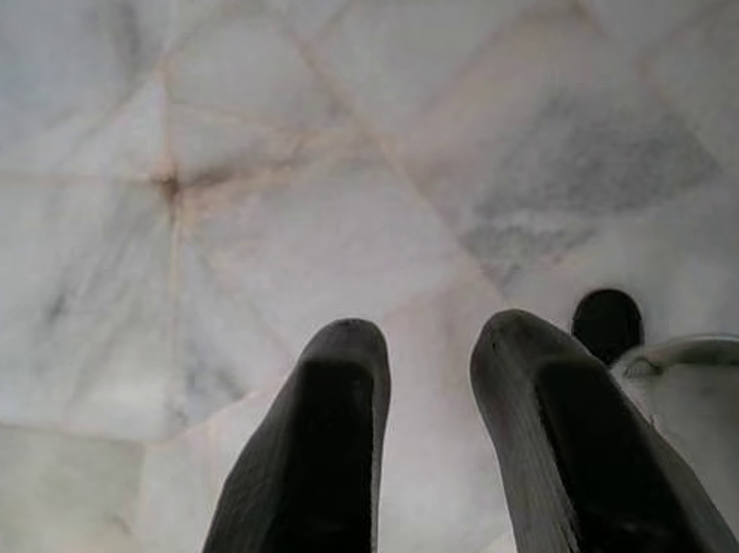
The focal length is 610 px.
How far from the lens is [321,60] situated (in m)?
0.705

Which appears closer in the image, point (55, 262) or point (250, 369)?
point (250, 369)

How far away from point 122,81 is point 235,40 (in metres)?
0.161

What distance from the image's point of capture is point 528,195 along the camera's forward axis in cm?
64.7

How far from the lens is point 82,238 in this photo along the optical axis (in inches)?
30.88

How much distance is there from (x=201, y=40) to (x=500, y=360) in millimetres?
751

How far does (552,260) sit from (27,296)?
26.26 inches

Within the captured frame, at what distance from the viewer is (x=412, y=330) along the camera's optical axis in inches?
26.50

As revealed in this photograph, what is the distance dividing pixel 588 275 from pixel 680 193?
0.407 ft

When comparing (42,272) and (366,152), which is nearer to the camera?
(366,152)

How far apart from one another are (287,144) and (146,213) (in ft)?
0.656

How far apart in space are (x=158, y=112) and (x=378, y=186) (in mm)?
295

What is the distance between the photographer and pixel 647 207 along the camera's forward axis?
62.1 cm

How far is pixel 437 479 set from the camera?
2.176 feet

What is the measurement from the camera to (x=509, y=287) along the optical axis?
65.0 cm

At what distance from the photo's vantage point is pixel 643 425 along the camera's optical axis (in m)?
0.067

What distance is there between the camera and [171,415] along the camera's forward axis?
74.6 cm

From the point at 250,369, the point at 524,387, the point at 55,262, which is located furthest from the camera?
the point at 55,262

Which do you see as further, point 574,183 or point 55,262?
point 55,262

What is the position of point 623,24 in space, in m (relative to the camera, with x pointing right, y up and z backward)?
(0.267, 0.265, -0.634)

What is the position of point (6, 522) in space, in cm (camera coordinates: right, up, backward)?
(-49.0, -33.3, -82.2)

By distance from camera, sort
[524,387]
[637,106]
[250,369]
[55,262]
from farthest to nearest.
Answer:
1. [55,262]
2. [250,369]
3. [637,106]
4. [524,387]

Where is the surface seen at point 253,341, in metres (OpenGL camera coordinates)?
(-0.136, -0.076, -0.719)
